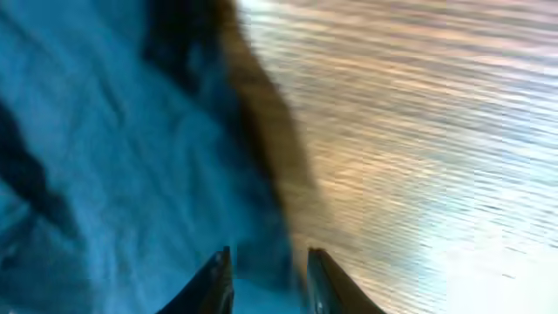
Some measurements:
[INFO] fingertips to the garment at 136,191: 84 mm.
